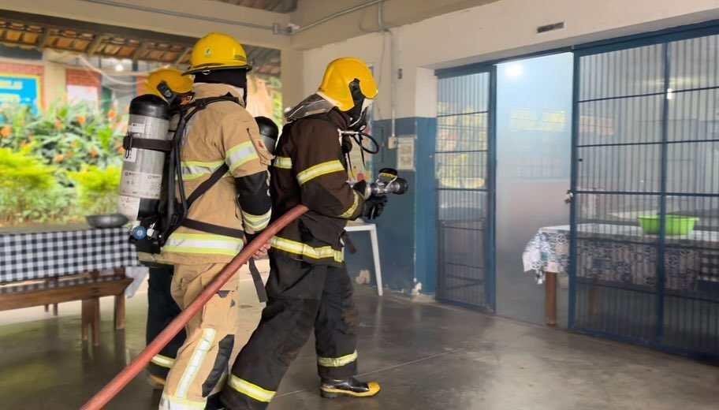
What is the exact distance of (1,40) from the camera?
323 inches

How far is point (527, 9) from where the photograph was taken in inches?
181

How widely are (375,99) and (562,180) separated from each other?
11.1 feet

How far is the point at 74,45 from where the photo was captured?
8.24 metres

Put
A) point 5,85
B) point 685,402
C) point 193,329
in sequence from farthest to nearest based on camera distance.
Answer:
1. point 5,85
2. point 685,402
3. point 193,329

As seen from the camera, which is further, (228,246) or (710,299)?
(710,299)

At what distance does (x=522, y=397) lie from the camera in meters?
3.26

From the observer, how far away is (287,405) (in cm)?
313

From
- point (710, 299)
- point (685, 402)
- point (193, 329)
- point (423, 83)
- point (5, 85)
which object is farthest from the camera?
point (5, 85)

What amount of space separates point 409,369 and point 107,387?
78.0 inches

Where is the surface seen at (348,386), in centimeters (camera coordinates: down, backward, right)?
(100, -323, -6)

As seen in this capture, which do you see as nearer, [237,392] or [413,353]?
[237,392]

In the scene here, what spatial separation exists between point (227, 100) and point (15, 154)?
7.57 metres

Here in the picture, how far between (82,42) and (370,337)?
20.6 feet

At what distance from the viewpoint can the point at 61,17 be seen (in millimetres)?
5910

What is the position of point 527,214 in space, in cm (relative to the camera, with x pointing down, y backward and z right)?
(12, -793, 227)

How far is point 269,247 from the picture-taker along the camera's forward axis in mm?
2902

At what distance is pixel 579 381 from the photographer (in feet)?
11.5

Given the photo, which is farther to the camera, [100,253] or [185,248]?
[100,253]

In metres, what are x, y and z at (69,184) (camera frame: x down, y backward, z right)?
(-0.35, -9.74, -4.82)

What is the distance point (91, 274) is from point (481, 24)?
3.78 metres

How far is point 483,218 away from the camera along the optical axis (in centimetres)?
528

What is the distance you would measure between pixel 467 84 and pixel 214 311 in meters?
3.69
